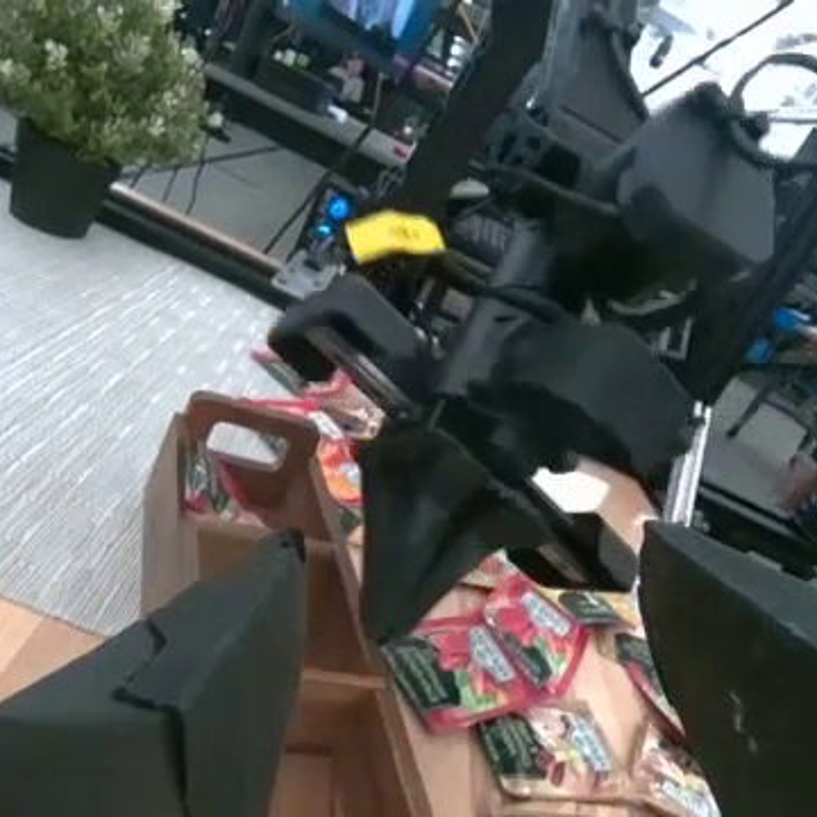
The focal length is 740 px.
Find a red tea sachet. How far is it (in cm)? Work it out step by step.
Pixel: (538, 632)
Edges: (493, 591), (573, 671)
Span in pixels = √((573 − 493)² + (671 − 591)²) = 113 px
Real span ≈ 6.4 cm
Distance = focal length × real span ÷ span in pixels = 740 × 6.4 ÷ 113 = 41.9 cm
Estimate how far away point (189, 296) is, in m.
0.66
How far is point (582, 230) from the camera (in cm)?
28.7
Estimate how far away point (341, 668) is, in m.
0.28
